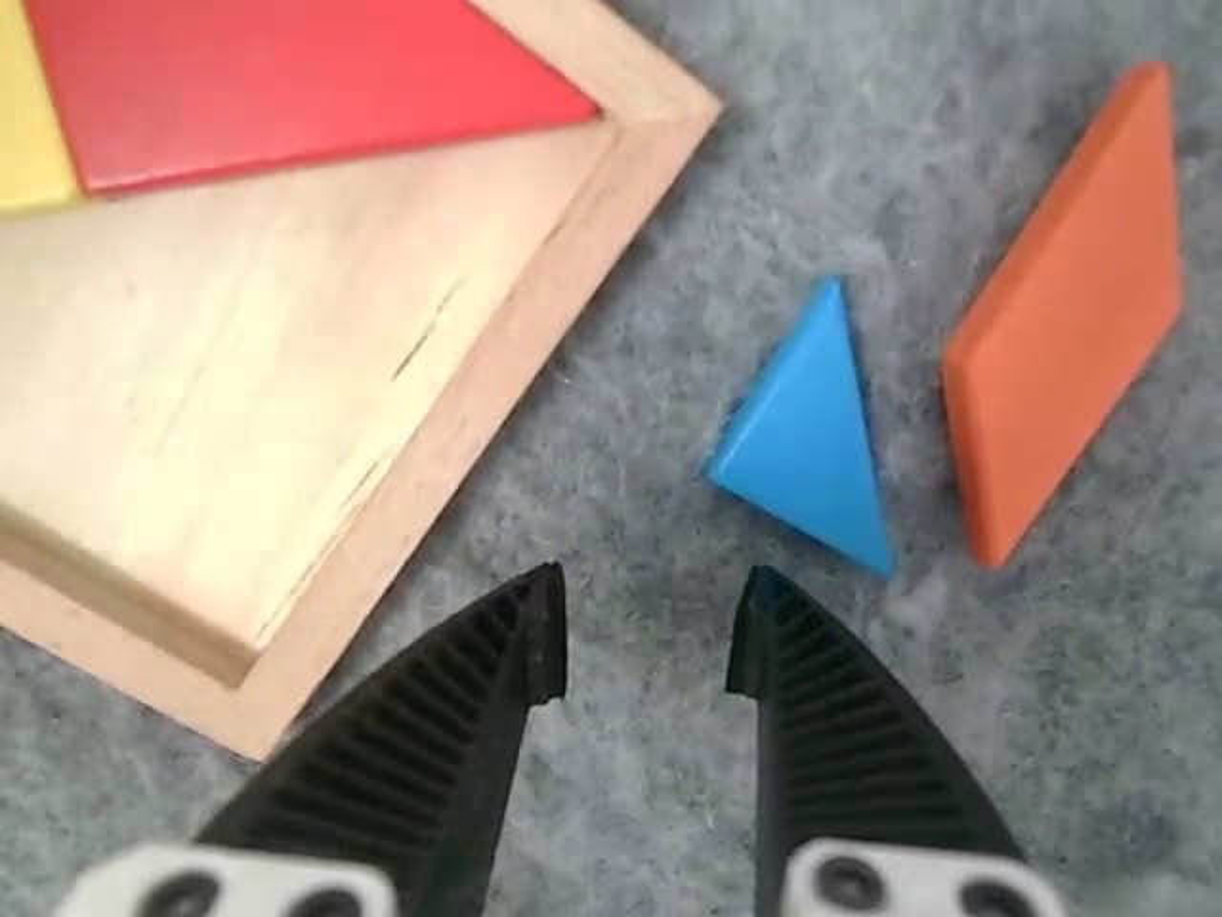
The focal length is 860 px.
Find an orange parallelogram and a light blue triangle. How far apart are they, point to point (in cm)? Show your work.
Orange parallelogram: pixel (1068, 316), depth ≈ 12.4 cm
Light blue triangle: pixel (812, 436), depth ≈ 12.8 cm
Difference in the image plane ≈ 4.0 cm
Depth difference = 12.8 - 12.4 = 0.4 cm
Straight-line distance = √(difference in the image plane² + depth difference²) = √(4.0² + 0.4²) = 4.0 cm
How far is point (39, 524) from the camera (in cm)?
13.1
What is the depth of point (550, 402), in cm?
13.3
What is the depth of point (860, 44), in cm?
12.3
